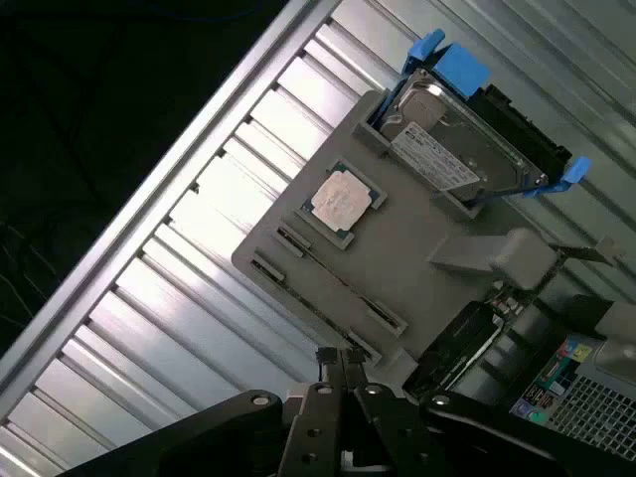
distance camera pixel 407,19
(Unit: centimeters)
36.9 centimeters from the camera.
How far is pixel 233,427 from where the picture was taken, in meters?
I'd estimate 0.091 meters.
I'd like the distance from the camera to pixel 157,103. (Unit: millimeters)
Roughly 1114 millimeters from the viewpoint.
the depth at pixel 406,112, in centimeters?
25.6 centimeters from the camera.
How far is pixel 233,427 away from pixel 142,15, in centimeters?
Around 134.0 centimeters, point to point.
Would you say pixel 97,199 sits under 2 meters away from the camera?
yes
